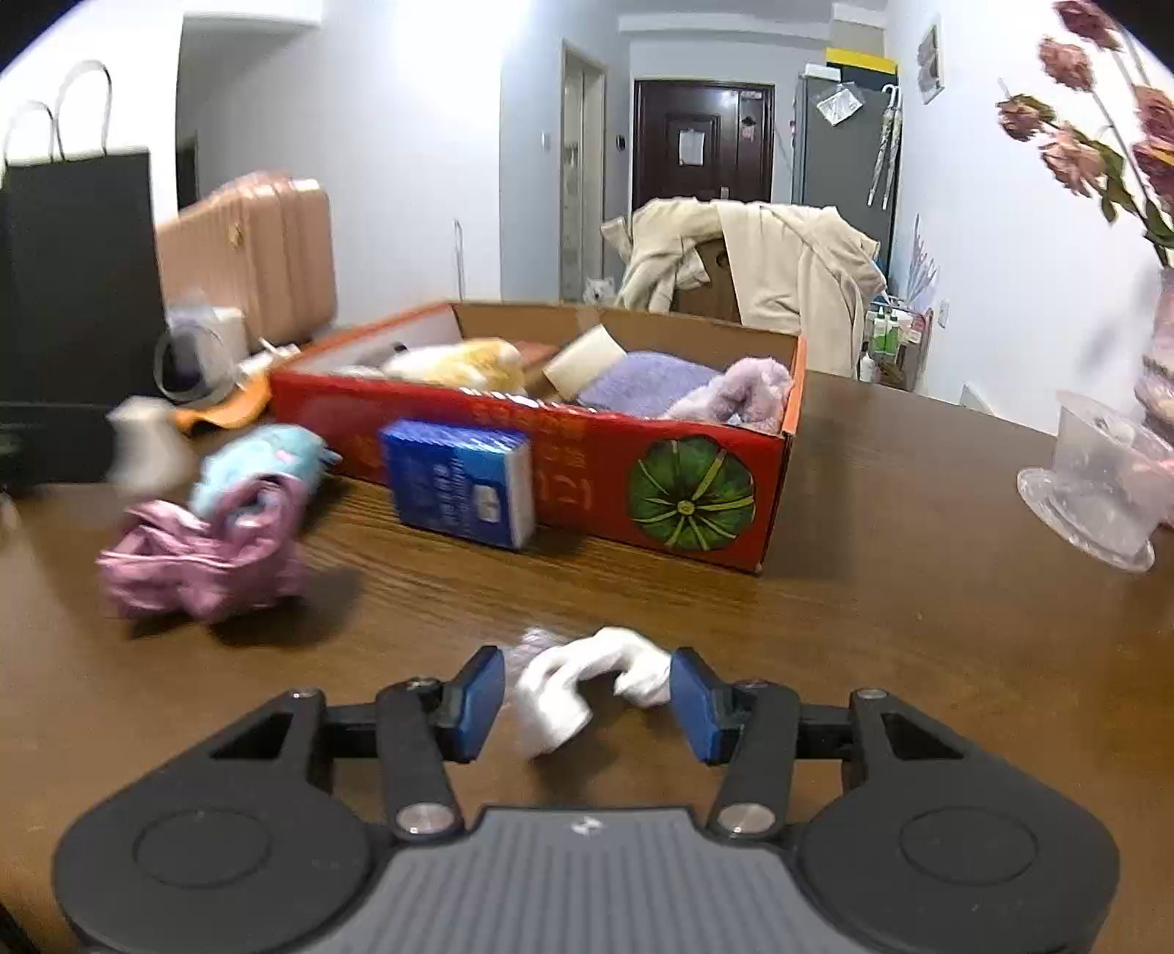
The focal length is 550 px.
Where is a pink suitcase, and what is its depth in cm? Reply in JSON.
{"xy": [250, 250], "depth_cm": 50.2}
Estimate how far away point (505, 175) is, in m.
2.387
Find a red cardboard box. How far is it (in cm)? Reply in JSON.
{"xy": [353, 412], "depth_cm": 28.9}
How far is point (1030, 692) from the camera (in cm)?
17.7
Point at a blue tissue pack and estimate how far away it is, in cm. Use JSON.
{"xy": [459, 481], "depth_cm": 24.6}
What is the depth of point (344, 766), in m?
0.151
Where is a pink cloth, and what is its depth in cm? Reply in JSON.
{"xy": [199, 551], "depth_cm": 19.9}
